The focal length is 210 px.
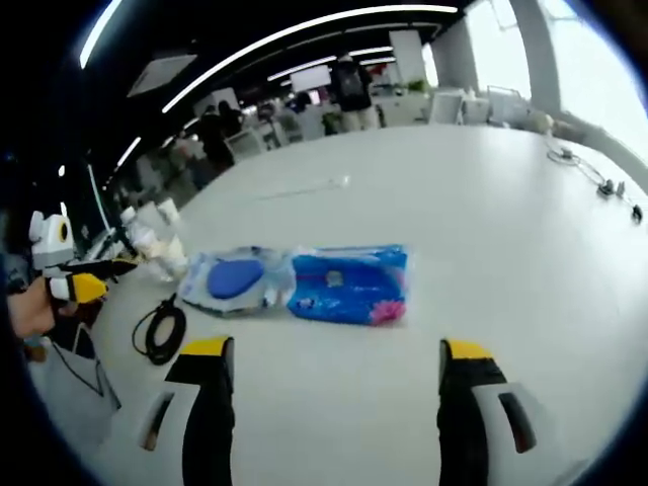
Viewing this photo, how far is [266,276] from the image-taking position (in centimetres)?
28.0

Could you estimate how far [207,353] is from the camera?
0.074m

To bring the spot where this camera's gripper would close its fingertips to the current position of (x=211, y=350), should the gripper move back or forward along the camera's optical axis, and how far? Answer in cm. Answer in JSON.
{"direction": "back", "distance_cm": 5.0}

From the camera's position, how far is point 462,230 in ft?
0.865

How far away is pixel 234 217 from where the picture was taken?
0.487m

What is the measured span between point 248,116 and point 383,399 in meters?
3.798

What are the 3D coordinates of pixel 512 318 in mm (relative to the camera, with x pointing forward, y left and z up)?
(151, -180, -72)

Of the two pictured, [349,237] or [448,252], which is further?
[349,237]

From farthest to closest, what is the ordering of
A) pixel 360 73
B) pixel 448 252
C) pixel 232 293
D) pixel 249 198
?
1. pixel 360 73
2. pixel 249 198
3. pixel 232 293
4. pixel 448 252

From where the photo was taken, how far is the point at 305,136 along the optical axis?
2.704 m

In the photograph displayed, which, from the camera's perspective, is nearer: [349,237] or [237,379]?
[237,379]

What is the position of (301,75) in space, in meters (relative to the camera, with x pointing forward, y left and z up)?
(2.502, 0.508, 2.649)

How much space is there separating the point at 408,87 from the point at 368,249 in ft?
11.796

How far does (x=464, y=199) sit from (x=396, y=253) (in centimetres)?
20.9

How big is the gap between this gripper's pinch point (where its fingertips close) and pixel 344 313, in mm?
82

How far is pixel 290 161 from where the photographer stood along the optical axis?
0.744m

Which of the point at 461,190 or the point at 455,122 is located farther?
the point at 455,122

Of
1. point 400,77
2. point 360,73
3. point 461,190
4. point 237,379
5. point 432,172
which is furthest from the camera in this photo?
point 400,77

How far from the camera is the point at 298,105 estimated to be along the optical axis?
245.7 cm

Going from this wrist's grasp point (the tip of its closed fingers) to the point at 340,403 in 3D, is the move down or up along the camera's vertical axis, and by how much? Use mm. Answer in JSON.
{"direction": "down", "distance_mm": 77}

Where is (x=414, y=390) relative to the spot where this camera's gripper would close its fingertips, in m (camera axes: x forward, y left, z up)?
(0.012, -0.055, -0.063)

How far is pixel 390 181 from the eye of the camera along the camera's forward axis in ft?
1.378

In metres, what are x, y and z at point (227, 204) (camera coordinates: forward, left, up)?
(0.586, 0.324, 0.130)

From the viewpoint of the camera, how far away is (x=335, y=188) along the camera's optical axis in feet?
1.488

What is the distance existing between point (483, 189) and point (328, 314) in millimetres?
357

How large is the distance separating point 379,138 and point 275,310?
727 mm

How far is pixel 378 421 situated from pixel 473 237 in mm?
249
